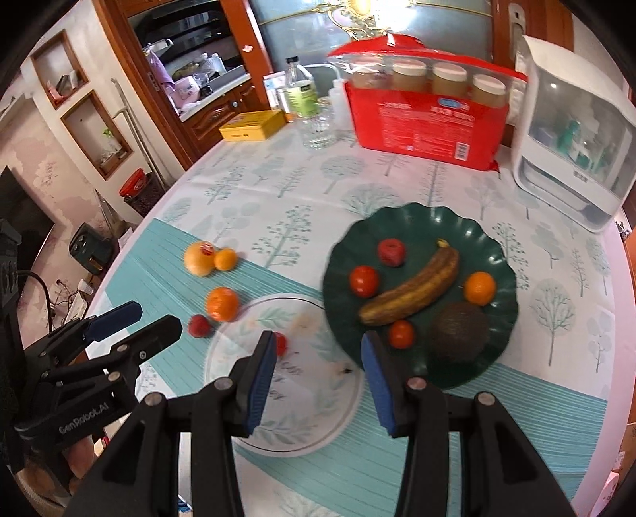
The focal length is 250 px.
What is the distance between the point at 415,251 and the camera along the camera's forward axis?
299 mm

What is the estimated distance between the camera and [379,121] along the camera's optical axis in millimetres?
366

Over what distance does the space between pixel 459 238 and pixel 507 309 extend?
0.384 ft

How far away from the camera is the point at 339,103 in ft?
1.471

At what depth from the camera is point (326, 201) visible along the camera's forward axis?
0.389 metres

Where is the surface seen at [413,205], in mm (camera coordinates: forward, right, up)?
(314, 133, 96)

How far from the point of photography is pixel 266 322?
30.2 cm

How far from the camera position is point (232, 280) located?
0.347 meters

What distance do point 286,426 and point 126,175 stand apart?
1.741m

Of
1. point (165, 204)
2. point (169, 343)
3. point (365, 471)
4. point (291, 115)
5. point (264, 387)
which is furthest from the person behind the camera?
point (291, 115)

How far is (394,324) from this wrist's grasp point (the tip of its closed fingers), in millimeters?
138

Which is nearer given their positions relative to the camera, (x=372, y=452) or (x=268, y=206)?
(x=372, y=452)

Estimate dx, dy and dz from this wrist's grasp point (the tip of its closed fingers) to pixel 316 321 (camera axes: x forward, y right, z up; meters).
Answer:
(0.159, -0.005, -0.021)

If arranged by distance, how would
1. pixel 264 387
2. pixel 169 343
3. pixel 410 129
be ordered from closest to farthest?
pixel 264 387 → pixel 169 343 → pixel 410 129

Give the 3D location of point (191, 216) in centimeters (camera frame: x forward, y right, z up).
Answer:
(46.0, -27.4, 12.3)

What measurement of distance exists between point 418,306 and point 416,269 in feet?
0.211

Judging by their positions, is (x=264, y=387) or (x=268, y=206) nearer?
(x=264, y=387)

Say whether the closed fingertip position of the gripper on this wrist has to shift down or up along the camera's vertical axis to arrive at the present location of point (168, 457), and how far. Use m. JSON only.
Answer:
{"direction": "down", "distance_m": 0.018}

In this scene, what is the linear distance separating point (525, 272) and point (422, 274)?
0.178m

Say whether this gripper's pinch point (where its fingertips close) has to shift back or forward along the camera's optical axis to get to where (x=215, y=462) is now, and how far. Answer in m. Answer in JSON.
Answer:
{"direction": "back", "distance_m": 0.087}

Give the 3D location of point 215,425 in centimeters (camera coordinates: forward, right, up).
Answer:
(5.5, -3.0, -4.3)

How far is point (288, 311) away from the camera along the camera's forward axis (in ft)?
0.996

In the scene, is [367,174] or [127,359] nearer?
[127,359]

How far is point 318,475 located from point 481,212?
424mm

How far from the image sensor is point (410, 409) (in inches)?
2.68

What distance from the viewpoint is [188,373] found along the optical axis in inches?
11.18

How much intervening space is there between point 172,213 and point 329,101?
466 millimetres
